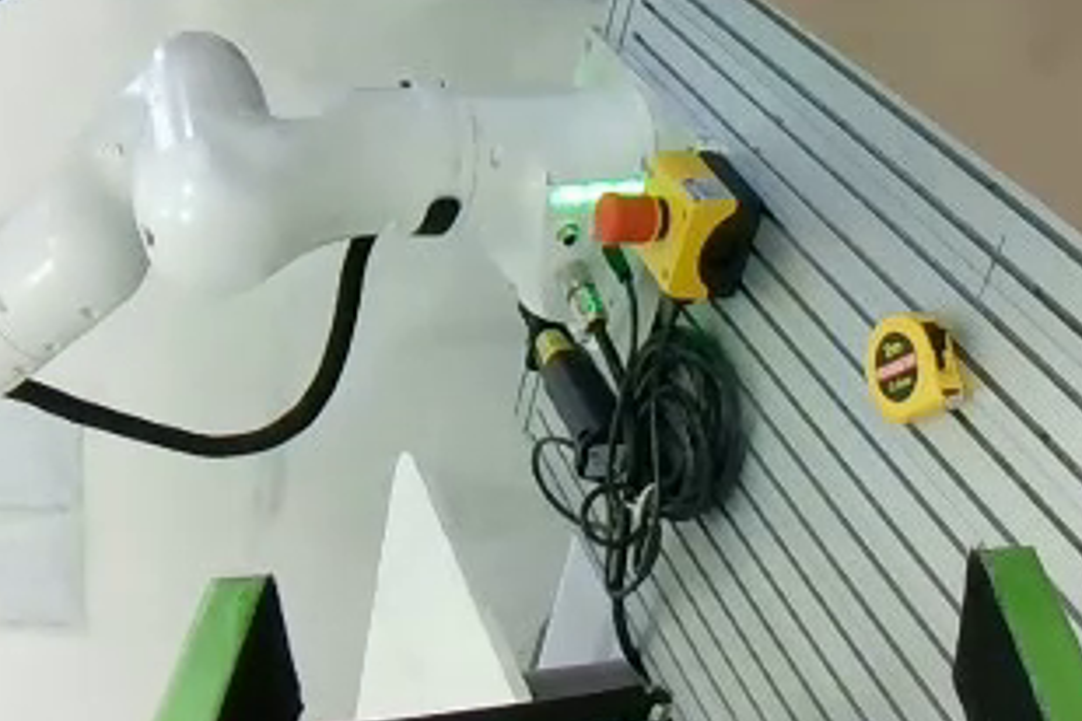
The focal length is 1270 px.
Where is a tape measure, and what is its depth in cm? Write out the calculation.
Position in the image: (919, 376)
Edges: (893, 315), (930, 414)
Apparent span = sqrt((930 - 893)^2 + (414 - 315)^2) = 106 px
Physical span ≈ 5.9 cm
Depth = focal length * physical span / apparent span = 1270 * 5.9 / 106 = 70.7 cm
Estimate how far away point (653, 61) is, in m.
1.014
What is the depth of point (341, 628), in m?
2.525
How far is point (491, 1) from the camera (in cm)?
211.5
